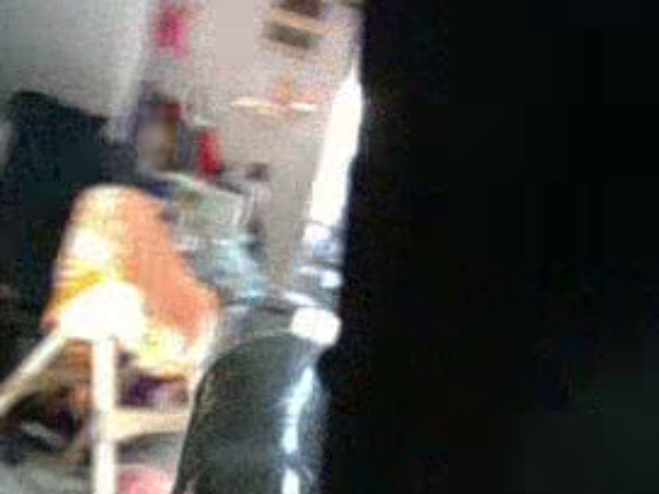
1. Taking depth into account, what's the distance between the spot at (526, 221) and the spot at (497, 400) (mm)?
10 mm
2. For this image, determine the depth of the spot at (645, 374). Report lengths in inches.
2.2 in
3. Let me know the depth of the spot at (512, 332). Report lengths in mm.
54 mm
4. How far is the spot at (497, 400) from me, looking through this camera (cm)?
5.4 cm
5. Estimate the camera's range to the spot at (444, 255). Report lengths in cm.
5.4 cm
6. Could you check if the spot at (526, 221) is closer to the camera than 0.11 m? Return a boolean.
True
